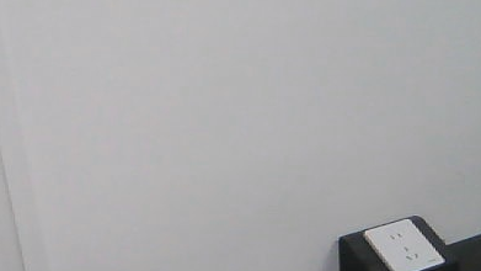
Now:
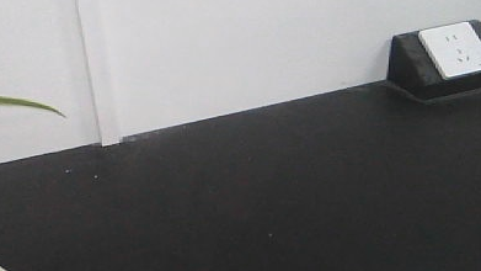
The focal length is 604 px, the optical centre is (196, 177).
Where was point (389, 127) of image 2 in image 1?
out of view
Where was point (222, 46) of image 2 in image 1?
[171, 262]
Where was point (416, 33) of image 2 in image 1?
[361, 234]
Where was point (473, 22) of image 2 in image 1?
[413, 219]
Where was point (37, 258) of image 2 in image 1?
out of view
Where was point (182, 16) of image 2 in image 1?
[128, 237]
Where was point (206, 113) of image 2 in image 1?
out of view
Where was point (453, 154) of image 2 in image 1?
out of view
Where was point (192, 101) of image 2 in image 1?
out of view
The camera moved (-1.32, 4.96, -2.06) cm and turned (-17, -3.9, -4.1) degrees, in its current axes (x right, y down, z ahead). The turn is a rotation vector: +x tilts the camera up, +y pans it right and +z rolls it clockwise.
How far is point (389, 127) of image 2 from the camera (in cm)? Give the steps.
Same point in image 1: out of view, so can't triangulate
Estimated depth ≈ 80.3 cm
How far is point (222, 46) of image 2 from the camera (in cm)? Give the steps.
Same point in image 1: (171, 262)
Lens distortion: small
Corrected for the turn = (171, 262) rotated by (17, 3.9, 4.1) degrees = (213, 81)
Disparity in y = 81 − 46 = 35 px
Pixels from centre = 81 − 177 = -96 px
Depth = (focal length × move down − pixels from centre × move ahead) / disparity = (604 × 4.96 − (-96) × (-2.06)) / 35 = (2995.84 − 197.76) / 35 = 2798.08 / 35 = 79.9 cm
